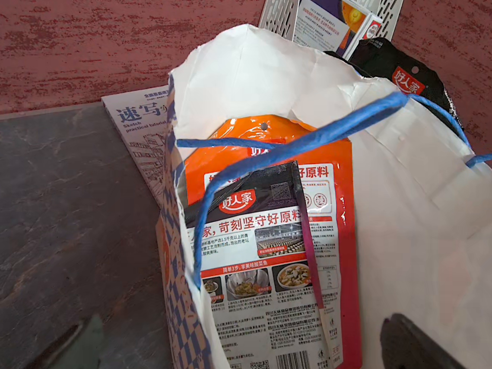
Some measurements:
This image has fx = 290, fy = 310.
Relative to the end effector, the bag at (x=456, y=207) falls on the right.
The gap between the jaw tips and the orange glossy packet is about 266mm.
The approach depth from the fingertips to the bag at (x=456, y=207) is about 145mm.
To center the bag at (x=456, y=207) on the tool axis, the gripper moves 185mm to the right and 55mm down.
